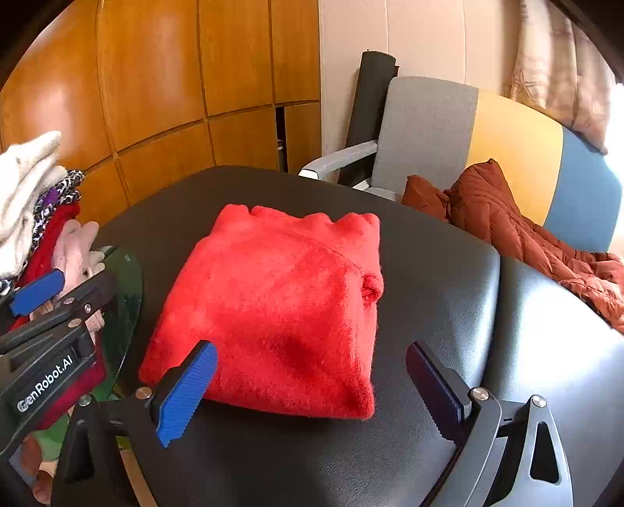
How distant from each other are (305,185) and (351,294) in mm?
398

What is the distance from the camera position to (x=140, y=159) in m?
0.599

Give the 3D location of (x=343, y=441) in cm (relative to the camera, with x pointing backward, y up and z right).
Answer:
(-16.7, -14.5, 2.8)

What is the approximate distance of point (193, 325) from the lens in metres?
0.211

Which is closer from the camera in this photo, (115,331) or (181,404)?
(181,404)

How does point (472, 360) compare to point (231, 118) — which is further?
point (231, 118)

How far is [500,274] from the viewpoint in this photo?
31.5 cm

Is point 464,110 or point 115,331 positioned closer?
point 115,331

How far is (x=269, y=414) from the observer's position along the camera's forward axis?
18.7 centimetres

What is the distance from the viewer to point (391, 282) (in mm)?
303

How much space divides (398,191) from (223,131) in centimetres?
77.9

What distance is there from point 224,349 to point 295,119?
1271mm

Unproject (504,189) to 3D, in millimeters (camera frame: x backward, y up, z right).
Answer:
(-514, 249, 586)

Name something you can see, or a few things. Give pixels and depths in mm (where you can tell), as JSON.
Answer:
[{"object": "red fuzzy sweater", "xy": [281, 300], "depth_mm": 215}, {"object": "green glass side table", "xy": [125, 289]}]

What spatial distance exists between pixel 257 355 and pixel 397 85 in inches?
42.81

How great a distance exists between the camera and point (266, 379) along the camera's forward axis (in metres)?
0.177

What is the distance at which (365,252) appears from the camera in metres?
0.250

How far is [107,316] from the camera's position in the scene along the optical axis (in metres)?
0.265
